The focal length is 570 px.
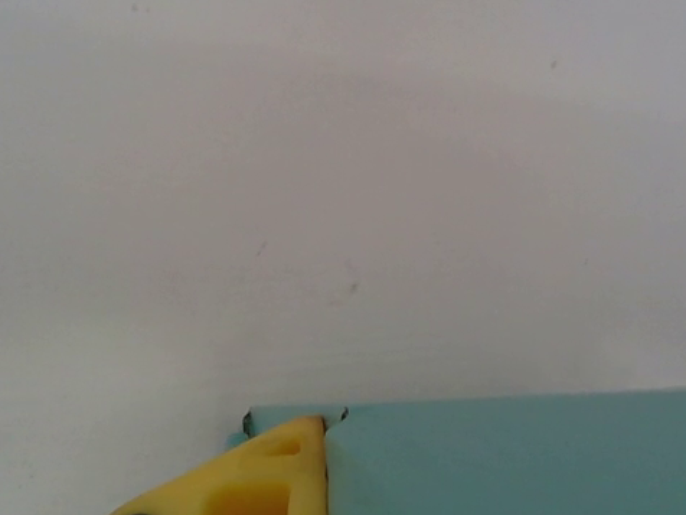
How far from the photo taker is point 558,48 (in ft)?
0.987

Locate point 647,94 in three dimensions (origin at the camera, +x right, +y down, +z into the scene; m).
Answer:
(0.170, -0.091, 0.314)

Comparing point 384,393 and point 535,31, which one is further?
point 535,31

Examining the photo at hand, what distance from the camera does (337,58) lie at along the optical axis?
0.252 metres

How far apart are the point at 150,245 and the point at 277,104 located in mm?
80

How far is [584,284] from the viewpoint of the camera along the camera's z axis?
0.861 feet

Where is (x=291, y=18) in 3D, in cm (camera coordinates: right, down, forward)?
(-2.3, -10.8, 25.0)

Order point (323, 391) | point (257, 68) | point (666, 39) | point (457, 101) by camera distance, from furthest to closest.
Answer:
point (666, 39) > point (457, 101) > point (257, 68) > point (323, 391)

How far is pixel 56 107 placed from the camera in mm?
205

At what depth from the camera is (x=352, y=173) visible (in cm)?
23.8

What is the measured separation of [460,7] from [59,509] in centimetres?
27.6

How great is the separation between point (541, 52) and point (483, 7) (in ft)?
0.126

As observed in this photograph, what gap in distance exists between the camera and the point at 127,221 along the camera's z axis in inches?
7.97

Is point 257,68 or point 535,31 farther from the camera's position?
point 535,31

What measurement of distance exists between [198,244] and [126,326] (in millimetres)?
39

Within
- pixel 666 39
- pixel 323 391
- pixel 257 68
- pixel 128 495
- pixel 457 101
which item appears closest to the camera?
pixel 128 495

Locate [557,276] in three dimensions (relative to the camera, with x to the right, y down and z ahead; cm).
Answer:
(9.7, 0.8, 25.9)

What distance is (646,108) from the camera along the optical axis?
1.018 feet

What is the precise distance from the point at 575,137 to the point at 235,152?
174mm

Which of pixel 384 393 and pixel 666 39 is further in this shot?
pixel 666 39

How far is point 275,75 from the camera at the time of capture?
239mm

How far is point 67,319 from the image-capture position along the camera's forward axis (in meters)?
0.188

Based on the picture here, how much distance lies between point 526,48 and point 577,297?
13.2 cm
